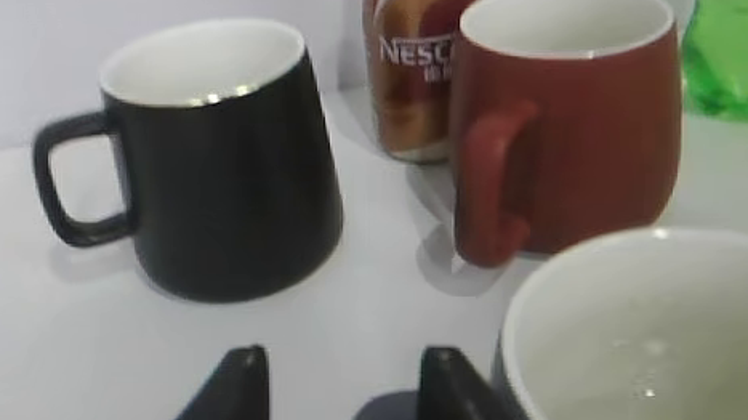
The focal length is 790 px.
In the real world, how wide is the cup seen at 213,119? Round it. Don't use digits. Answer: eleven centimetres
